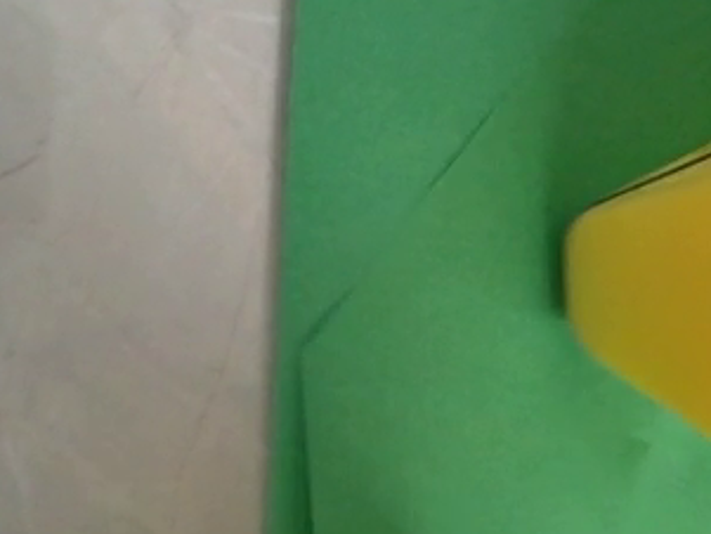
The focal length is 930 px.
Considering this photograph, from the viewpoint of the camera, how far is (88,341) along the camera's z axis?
0.275 feet

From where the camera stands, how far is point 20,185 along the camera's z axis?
0.080m

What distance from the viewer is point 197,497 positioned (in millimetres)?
90

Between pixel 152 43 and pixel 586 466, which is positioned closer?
pixel 152 43

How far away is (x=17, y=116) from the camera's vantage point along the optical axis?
0.079 meters

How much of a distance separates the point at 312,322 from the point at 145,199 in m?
0.020

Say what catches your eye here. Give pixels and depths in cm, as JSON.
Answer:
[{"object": "paper", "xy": [424, 93], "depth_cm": 9.5}]

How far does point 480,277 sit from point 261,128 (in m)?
0.029

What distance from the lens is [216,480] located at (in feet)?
0.297

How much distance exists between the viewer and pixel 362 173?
0.305 feet

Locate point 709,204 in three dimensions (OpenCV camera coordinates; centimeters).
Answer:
(3.2, -0.6, 8.2)

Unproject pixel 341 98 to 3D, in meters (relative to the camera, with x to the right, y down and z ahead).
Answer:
(-0.001, -0.016, 0.091)

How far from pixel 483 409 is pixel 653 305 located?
0.077ft

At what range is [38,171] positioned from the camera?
3.16 inches

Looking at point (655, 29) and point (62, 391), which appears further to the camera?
point (655, 29)

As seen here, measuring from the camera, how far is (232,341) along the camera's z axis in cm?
9.0
